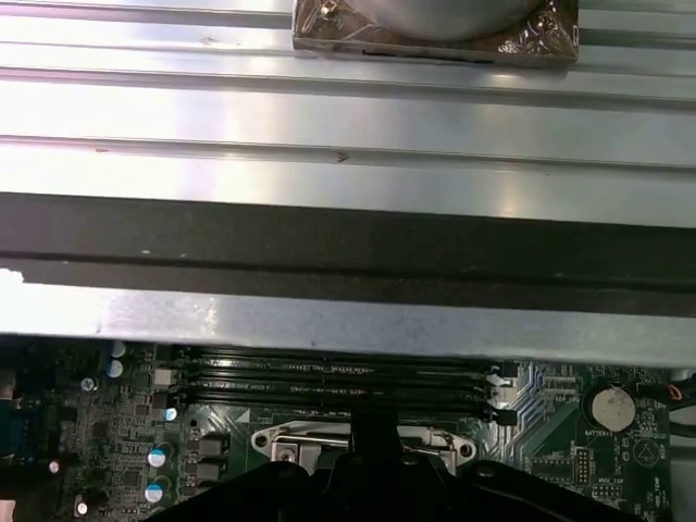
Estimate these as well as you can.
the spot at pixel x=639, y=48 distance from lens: 24.7 centimeters.
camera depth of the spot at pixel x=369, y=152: 24.1 centimeters.
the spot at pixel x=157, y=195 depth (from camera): 23.7 centimeters.
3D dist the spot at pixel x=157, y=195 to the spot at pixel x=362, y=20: 14.9 centimeters.
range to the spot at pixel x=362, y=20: 23.6 centimeters.
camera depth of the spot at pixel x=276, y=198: 23.8 centimeters.
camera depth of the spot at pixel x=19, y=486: 17.6 centimeters.
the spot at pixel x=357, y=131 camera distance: 24.1 centimeters.
